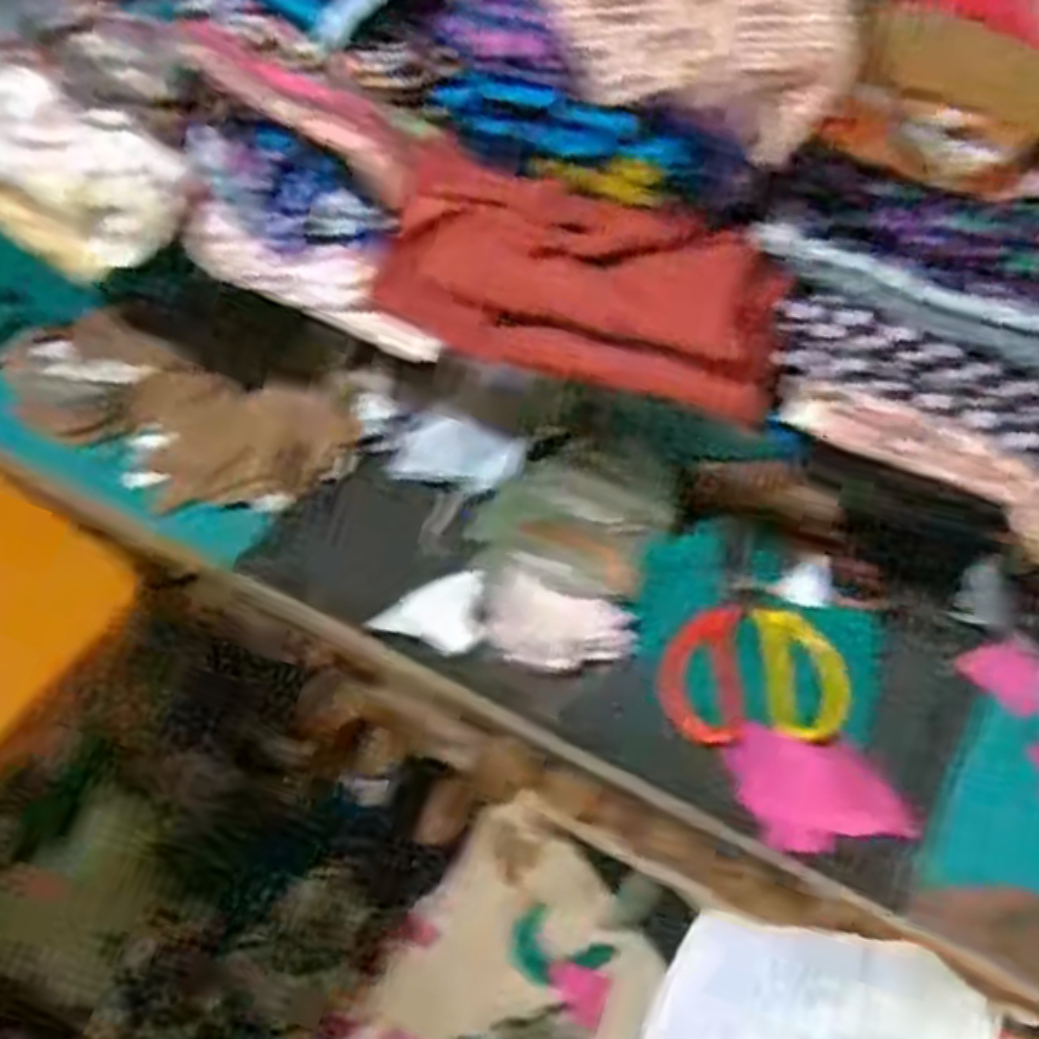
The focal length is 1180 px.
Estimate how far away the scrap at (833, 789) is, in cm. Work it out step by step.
Edges: (732, 779), (918, 820)
Physical size ≈ 12.8 cm
Size in the image = √((918 - 732)² + (820 - 779)²) = 190 px
Distance = focal length · physical size / size in the image = 1180 · 12.8 / 190 = 79.5 cm
